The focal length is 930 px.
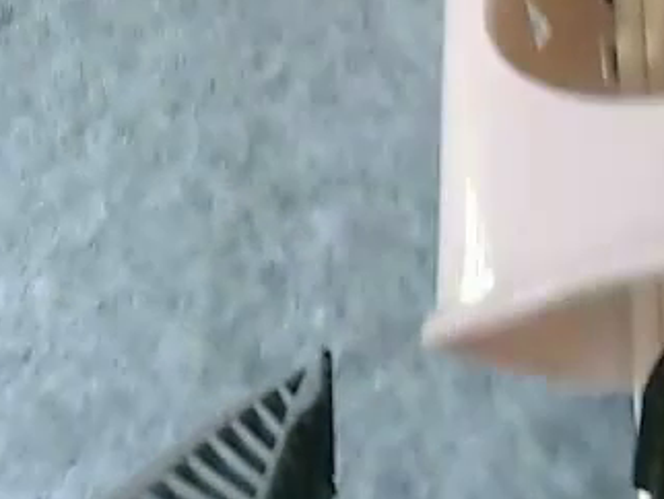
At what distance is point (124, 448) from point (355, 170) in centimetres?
9.5

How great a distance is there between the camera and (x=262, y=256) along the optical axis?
23.8 centimetres

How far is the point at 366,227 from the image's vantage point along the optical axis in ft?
0.730

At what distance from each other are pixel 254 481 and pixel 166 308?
0.506 ft

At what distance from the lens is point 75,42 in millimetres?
297

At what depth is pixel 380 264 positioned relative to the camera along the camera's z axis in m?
0.219

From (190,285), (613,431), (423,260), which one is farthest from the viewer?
(190,285)

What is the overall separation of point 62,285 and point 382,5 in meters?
0.122

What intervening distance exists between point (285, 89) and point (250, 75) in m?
0.014

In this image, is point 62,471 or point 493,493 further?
point 62,471

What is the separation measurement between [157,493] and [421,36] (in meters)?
0.153

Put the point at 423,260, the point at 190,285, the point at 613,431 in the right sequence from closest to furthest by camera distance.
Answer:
the point at 613,431 → the point at 423,260 → the point at 190,285

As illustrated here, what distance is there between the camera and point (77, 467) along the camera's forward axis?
257 mm

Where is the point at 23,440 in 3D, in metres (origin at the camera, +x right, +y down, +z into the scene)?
(-0.085, 0.052, 0.269)

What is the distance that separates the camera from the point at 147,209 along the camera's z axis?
26.3 cm

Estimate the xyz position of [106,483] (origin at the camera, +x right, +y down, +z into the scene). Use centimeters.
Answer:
(-5.8, 6.0, 25.0)

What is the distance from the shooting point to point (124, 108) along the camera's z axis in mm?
278

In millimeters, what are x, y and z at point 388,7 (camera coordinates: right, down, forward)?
(14, -61, 232)

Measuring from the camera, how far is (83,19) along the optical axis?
0.296 meters

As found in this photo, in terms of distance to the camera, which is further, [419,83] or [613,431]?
[419,83]

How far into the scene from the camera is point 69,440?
260 mm

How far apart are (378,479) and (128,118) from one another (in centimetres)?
13.1

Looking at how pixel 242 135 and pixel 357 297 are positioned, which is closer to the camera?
pixel 357 297
